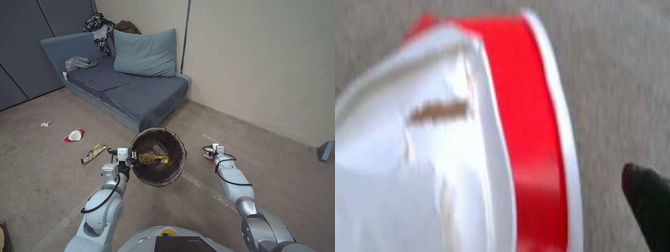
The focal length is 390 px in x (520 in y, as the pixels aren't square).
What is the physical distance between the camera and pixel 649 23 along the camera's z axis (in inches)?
10.50

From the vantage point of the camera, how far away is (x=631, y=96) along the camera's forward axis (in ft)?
0.788

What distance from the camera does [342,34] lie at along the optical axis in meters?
0.187

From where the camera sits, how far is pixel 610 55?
245mm

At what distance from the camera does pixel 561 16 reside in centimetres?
24.1

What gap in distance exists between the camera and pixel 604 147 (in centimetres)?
22.1

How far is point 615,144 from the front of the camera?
22.5 cm

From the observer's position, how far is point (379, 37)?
194 mm
